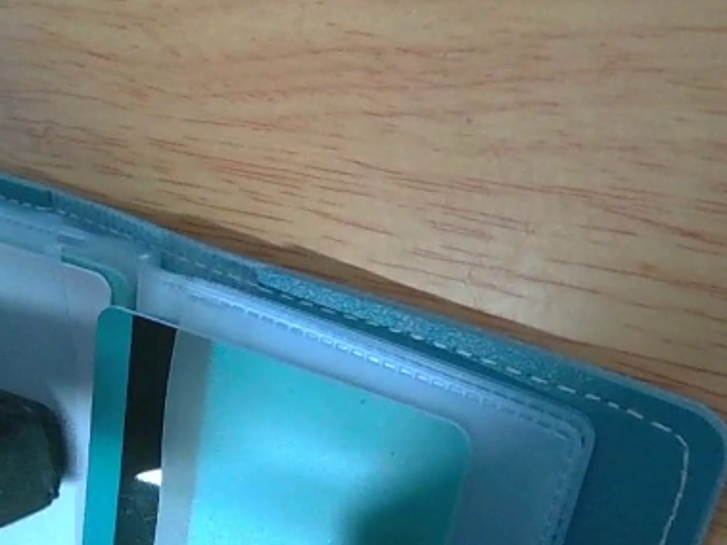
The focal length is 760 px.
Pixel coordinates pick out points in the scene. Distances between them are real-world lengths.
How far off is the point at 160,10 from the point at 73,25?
1.7 centimetres

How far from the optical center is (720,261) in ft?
0.24

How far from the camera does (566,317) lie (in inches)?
3.24

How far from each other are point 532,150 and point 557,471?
0.114 feet

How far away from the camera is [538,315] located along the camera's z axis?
0.08 meters

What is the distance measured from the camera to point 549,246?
0.08m

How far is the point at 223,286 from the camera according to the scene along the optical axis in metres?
0.10

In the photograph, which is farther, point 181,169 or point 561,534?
point 181,169

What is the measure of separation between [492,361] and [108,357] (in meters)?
0.05

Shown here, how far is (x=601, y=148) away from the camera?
0.08 meters

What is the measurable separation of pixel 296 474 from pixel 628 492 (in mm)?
41

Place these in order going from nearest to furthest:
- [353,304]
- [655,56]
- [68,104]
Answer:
[655,56], [353,304], [68,104]

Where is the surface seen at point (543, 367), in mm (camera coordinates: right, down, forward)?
(20, 11, 83)

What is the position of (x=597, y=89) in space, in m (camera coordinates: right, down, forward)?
(0.023, -0.018, 0.076)

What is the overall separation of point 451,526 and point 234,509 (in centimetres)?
3.0

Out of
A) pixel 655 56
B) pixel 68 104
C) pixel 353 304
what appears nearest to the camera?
pixel 655 56

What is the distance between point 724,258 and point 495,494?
3.5 centimetres

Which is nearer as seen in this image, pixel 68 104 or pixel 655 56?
pixel 655 56

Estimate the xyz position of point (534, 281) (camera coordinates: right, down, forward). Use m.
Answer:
(0.019, 0.001, 0.083)

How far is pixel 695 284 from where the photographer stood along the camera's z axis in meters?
0.07

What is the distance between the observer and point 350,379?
0.09 m

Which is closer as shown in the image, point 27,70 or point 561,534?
point 561,534

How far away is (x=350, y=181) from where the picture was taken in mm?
92
